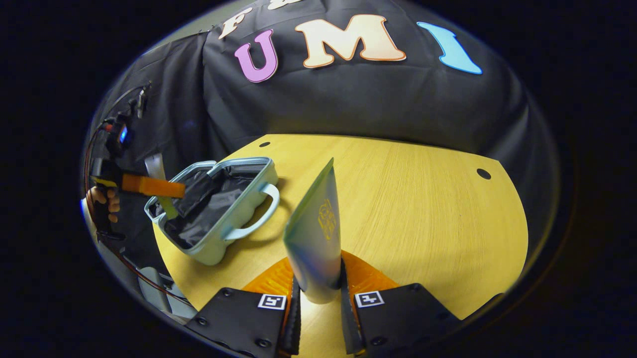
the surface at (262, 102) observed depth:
63.6 centimeters.
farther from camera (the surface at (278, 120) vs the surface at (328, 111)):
The surface at (278, 120).
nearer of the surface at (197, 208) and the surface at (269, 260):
The surface at (269, 260).
